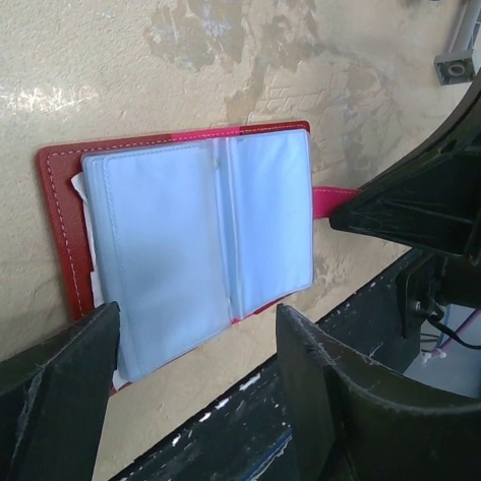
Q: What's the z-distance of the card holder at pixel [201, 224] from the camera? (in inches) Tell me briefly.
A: The z-distance from the camera to the card holder at pixel [201, 224] is 7.1 in.
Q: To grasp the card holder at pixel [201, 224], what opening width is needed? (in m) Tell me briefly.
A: The breadth of the card holder at pixel [201, 224] is about 0.091 m.
